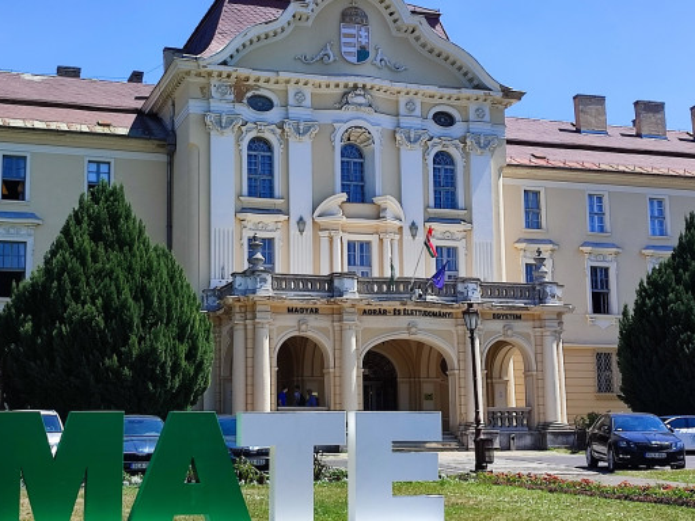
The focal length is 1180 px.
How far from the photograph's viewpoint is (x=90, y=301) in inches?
1343

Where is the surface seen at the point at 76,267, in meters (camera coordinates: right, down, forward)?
(-7.84, 0.22, 34.27)

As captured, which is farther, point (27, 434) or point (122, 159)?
point (122, 159)

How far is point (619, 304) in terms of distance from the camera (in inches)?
1943

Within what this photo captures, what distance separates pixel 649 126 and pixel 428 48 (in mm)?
15797

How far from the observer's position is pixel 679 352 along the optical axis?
4063 cm

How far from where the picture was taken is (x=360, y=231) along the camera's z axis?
143 ft

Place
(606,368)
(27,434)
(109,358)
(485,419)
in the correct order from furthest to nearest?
(606,368), (485,419), (109,358), (27,434)

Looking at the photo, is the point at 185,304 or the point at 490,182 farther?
the point at 490,182

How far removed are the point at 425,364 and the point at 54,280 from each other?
15784 millimetres

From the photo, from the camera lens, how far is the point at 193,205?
42.0m

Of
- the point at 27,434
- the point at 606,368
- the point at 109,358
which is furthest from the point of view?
the point at 606,368

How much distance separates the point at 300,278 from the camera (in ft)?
128

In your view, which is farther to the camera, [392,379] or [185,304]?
[392,379]

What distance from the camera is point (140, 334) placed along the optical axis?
34.2m

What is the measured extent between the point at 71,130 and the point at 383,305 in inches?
524

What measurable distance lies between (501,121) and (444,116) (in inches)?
94.0

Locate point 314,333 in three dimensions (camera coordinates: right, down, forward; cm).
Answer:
(-110, 240, 3916)

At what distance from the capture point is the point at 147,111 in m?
47.1

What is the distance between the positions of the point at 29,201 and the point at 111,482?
31.2m

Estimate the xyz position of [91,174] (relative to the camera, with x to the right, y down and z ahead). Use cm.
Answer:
(-946, -319, 4374)

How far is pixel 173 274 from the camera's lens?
36.0m

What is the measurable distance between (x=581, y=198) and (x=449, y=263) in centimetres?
789
